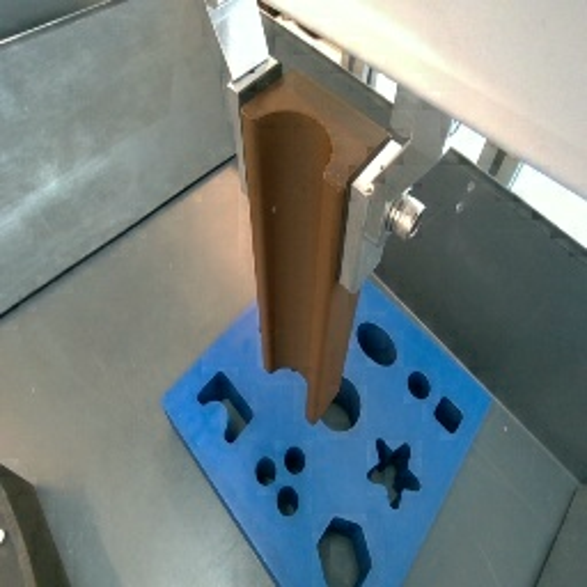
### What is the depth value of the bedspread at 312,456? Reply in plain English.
I can't see the bedspread here.

### Determine whether the block at 299,276 is located at a distance greater than 8 cm from the camera. True or false?
True.

